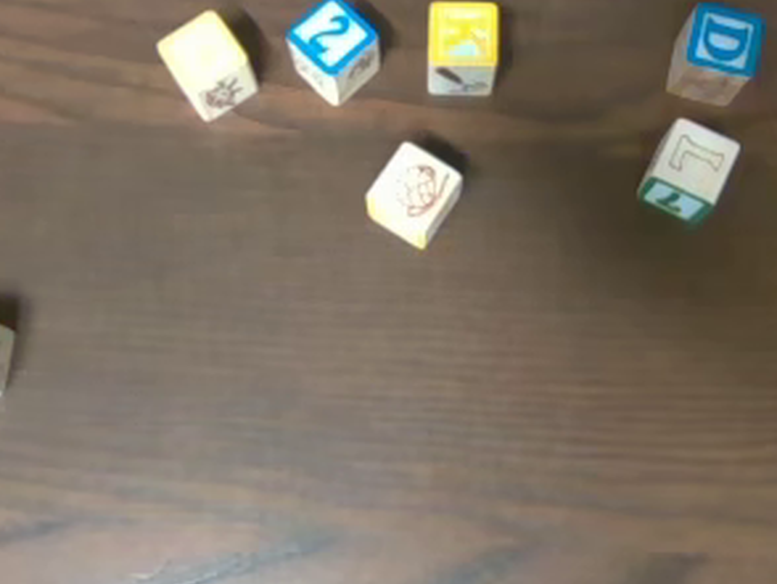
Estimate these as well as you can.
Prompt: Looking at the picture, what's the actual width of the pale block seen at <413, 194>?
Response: Probably around 3.3 centimeters.

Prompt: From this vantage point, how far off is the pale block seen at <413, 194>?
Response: Approximately 36.3 centimeters.

